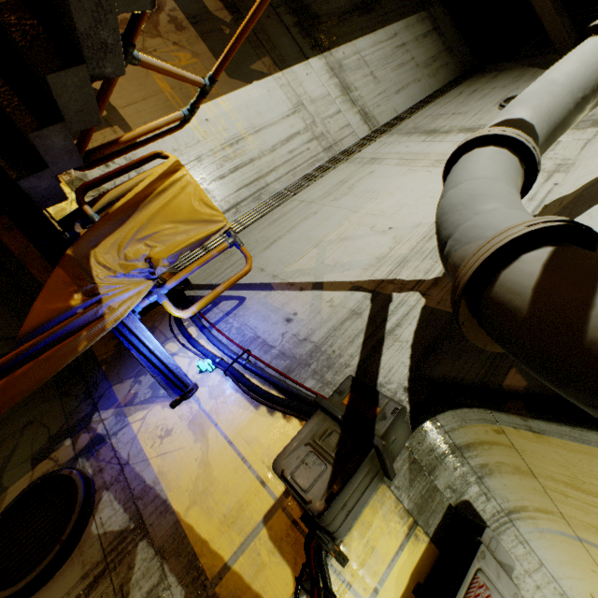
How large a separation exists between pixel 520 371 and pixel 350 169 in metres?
5.09

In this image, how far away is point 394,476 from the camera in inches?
75.3

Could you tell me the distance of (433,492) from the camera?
207 centimetres

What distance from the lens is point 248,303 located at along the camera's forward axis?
3.62 meters

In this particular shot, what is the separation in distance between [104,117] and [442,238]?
5567mm

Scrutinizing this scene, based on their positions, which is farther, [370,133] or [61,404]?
[370,133]

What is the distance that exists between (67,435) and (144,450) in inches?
38.2

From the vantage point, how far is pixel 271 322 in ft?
10.7

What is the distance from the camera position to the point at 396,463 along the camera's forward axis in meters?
1.99

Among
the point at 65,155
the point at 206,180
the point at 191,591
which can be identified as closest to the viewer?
the point at 191,591

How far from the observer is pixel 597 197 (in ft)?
9.34

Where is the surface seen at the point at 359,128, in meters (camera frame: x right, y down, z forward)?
(1.40, -3.95, 6.93)

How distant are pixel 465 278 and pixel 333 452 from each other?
121 centimetres

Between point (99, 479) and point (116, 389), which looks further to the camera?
point (116, 389)

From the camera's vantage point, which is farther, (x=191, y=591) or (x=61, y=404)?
(x=61, y=404)

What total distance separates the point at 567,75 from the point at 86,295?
14.1ft

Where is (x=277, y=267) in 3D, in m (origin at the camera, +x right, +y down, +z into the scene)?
(-0.30, -0.42, 4.02)

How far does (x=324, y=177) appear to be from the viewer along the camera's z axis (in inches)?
233

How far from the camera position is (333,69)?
6.86 metres

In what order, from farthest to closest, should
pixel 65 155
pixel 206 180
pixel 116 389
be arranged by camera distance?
pixel 206 180
pixel 116 389
pixel 65 155

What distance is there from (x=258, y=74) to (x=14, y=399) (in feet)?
21.8

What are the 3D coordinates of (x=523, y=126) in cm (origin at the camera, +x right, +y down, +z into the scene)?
(169, -130, 225)

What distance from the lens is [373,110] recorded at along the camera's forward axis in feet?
23.6
